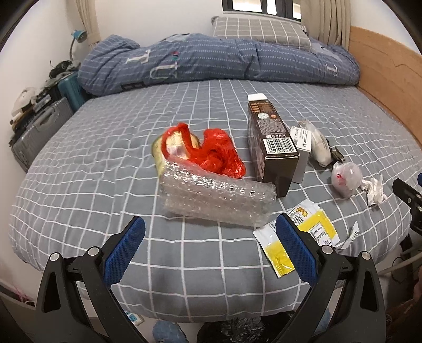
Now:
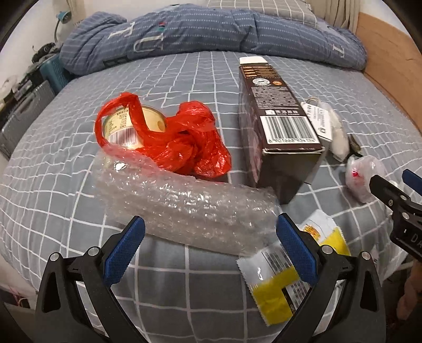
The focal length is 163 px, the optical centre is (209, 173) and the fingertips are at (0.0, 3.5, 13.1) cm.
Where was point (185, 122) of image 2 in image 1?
[216, 143]
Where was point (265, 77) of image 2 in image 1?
[266, 112]
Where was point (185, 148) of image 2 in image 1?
[216, 160]
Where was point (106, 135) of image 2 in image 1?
[167, 149]
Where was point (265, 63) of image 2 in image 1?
[266, 99]
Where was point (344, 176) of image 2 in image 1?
[331, 178]
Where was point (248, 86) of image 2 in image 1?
[255, 119]
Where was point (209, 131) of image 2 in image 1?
[230, 149]
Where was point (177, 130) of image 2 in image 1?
[210, 149]
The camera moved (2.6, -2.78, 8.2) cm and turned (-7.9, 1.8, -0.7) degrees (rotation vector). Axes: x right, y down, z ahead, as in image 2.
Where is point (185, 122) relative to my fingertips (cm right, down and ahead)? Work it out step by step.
Match in image 1: (216, 143)
Lens distortion: small
Corrected for the turn = (216, 143) rotated by (7.9, -1.8, 0.7) degrees = (212, 119)
Parallax in x = 212 - 185 = 27 px
Pixels from centre = 212 - 209 = 3 px
Depth = (focal length × move right - pixels from centre × move ahead) / parallax = (163 × 2.6 - 3 × 8.2) / 27 = (423.8 - 24.6) / 27 = 399.2 / 27 = 14.8 cm
Right of the camera ≈ -2.2 cm
Down from the camera ≈ -4.9 cm
Offset = (right, down, depth) - fingertips = (-2.2, -4.9, 14.8) - (0.0, 3.5, 13.1) = (-2.2, -8.4, 1.7) cm
Between the fingers? no
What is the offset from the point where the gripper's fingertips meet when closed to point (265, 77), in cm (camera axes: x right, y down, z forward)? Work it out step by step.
Match in image 1: (266, 112)
Lens distortion: too large to triangulate
Estimated depth ≈ 14.4 cm
Right of the camera ≈ 6.0 cm
Down from the camera ≈ -10.2 cm
Offset = (right, down, depth) - fingertips = (6.0, -10.2, 14.4) - (0.0, 3.5, 13.1) = (6.0, -13.7, 1.3) cm
Between the fingers? no
